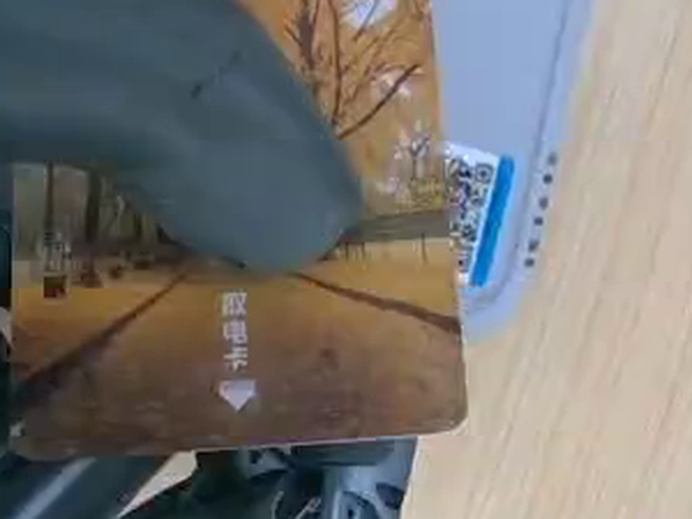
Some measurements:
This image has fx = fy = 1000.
- Calculate the distance from the spot at pixel (543, 215) to the spot at pixel (557, 19).
a. 3.6 cm
b. 2.1 cm
- a
- From the camera, how far is the spot at pixel (557, 19)?
a. 30.4 cm
b. 19.0 cm
- b
- The spot at pixel (543, 215) — depth?
a. 32.8 cm
b. 6.9 cm
c. 19.5 cm
d. 11.6 cm
- c
- How far away does the spot at pixel (462, 448) sit from the point where this was shot?
a. 20.0 cm
b. 9.4 cm
- a
- Tell me how far into the scene the spot at pixel (504, 344) sits, measured from the camera.
a. 20.0 cm
b. 34.9 cm
- a
- distance camera the spot at pixel (492, 326)
a. 19.5 cm
b. 35.0 cm
c. 62.9 cm
- a
- Estimate the real-world distance between the spot at pixel (504, 344) and the spot at pixel (462, 448).
a. 9.1 cm
b. 4.5 cm
c. 18.3 cm
d. 2.3 cm
- d
